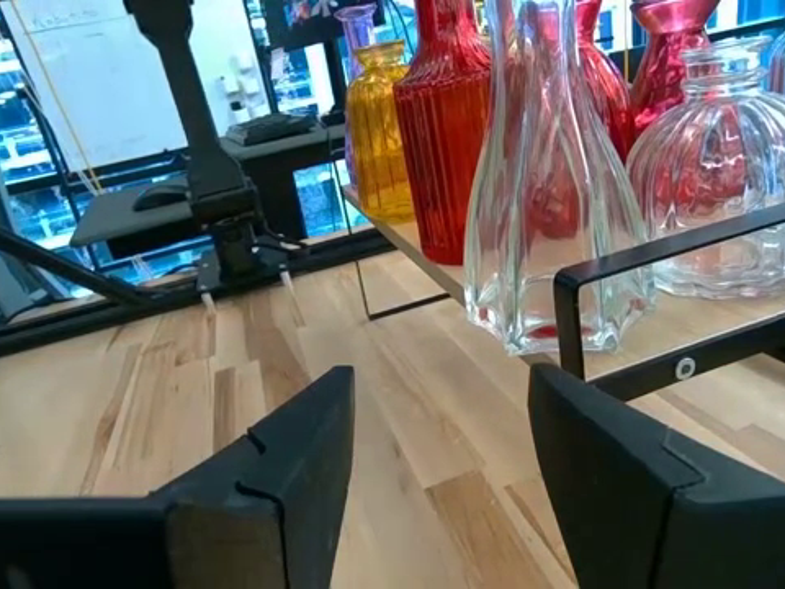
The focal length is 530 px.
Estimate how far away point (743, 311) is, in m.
0.172
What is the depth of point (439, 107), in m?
0.238
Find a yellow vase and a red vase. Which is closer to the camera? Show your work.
Yellow vase: pixel (386, 202), depth ≈ 36.6 cm
Red vase: pixel (444, 87), depth ≈ 23.4 cm
Depths: 23.4 < 36.6
Closer: red vase
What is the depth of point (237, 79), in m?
3.176
